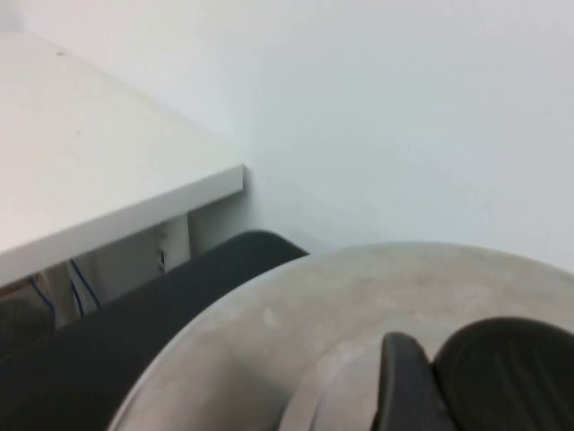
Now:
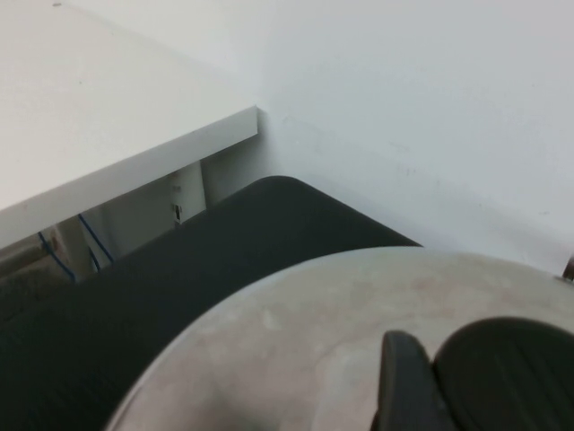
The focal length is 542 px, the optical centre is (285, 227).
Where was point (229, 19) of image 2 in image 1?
[222, 85]
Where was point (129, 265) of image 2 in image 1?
[114, 312]
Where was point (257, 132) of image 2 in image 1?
[243, 188]
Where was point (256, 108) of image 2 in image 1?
[243, 166]
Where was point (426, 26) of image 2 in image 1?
[397, 112]
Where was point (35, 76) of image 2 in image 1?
[36, 123]
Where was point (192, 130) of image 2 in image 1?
[181, 184]
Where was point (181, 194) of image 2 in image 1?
[167, 240]
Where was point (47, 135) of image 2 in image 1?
[45, 182]
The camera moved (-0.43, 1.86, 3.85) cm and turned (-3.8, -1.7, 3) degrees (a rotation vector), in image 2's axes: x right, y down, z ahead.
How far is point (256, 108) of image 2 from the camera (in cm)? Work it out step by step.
In image 1: (243, 166)
Lens distortion: small
Without the rotation = (243, 166) rotated by (3.8, 1.7, -3) degrees = (255, 131)
Shift in y = 131 - 108 = 23 px
Pixels from centre = 131 - 227 = -96 px
Depth = (focal length × move down - pixels from centre × move ahead) / shift = (542 × 1.86 - (-96) × 3.85) / 23 = (1008.12 - (-369.6)) / 23 = 1377.72 / 23 = 59.9 cm
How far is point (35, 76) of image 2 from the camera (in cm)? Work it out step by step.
In image 1: (36, 123)
Lens distortion: small
Without the rotation = (36, 123) rotated by (3.8, 1.7, -3) degrees = (46, 100)
Shift in y = 100 - 76 = 24 px
Pixels from centre = 100 - 227 = -127 px
Depth = (focal length × move down - pixels from centre × move ahead) / shift = (542 × 1.86 - (-127) × 3.85) / 24 = (1008.12 - (-488.95)) / 24 = 1497.07 / 24 = 62.4 cm
